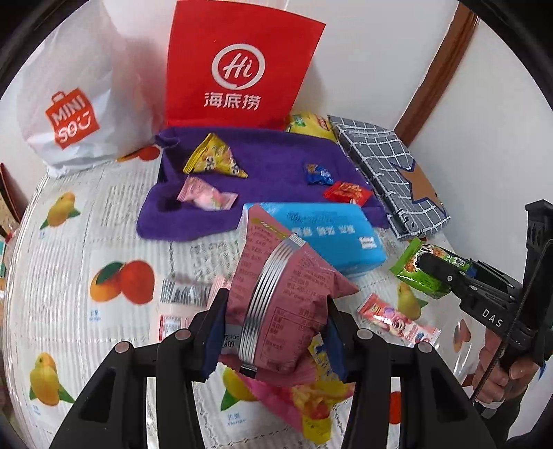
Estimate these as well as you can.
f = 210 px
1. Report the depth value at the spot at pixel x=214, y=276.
~219mm
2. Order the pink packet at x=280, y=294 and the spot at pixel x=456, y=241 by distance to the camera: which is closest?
The pink packet at x=280, y=294
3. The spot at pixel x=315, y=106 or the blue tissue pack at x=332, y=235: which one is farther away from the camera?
The spot at pixel x=315, y=106
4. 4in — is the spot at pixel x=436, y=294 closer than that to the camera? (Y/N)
N
